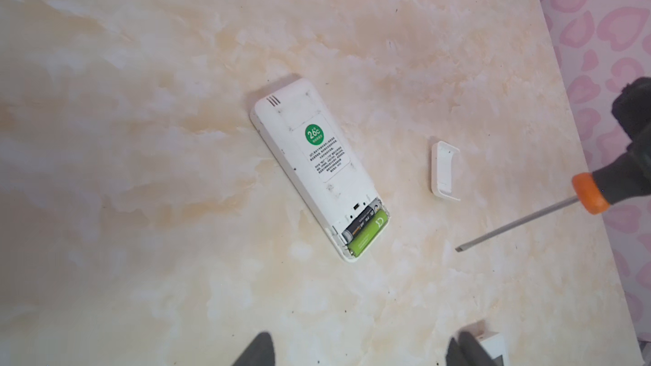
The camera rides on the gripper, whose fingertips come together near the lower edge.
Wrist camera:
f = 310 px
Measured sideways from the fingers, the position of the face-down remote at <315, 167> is 3.1 cm left.
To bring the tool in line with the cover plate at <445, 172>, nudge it right.
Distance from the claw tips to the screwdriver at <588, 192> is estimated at 11.9 cm.
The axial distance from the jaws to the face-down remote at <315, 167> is 13.6 cm.
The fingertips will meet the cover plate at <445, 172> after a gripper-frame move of 9.2 cm right, 5.4 cm down and 22.7 cm forward.
